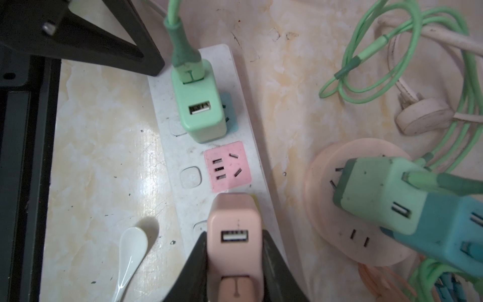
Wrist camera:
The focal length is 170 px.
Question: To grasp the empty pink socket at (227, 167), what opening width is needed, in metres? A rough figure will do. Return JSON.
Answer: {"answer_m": 0.03}

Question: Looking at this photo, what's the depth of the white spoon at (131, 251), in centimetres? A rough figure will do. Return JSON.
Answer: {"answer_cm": 15}

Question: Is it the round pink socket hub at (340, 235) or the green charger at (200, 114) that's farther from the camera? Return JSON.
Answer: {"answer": "round pink socket hub"}

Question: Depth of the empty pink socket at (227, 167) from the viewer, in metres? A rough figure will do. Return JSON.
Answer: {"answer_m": 0.14}

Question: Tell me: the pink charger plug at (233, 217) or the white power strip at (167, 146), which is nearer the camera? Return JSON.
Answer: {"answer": "pink charger plug"}

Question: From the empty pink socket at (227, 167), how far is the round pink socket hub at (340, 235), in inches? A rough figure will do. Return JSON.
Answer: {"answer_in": 4}

